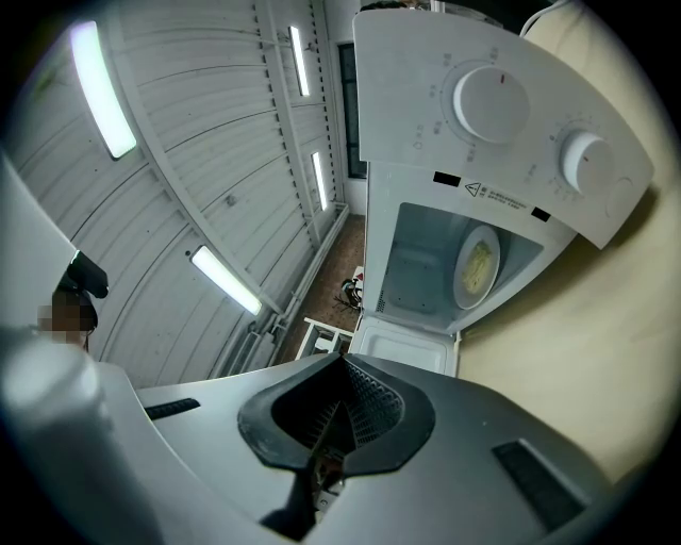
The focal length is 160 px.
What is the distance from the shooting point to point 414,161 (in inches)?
3.31

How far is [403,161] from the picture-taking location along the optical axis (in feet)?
0.28

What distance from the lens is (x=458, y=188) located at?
10.7 centimetres

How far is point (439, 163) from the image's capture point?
7.9cm
